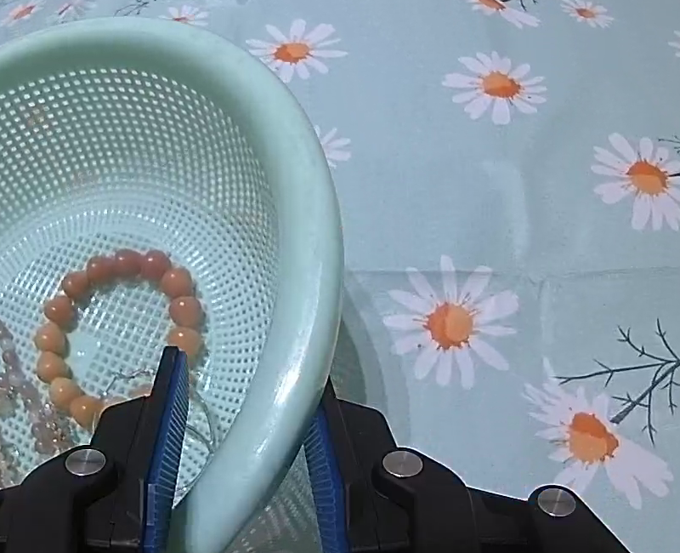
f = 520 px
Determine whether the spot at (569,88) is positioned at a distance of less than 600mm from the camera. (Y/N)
Y
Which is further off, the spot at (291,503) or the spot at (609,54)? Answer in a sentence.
Checking the spot at (291,503) against the spot at (609,54), the farther from the camera turns out to be the spot at (609,54).
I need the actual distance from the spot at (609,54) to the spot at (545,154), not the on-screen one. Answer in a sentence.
The vector from the spot at (609,54) to the spot at (545,154) has a length of 115mm.
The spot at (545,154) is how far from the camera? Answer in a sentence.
The spot at (545,154) is at a depth of 245mm.
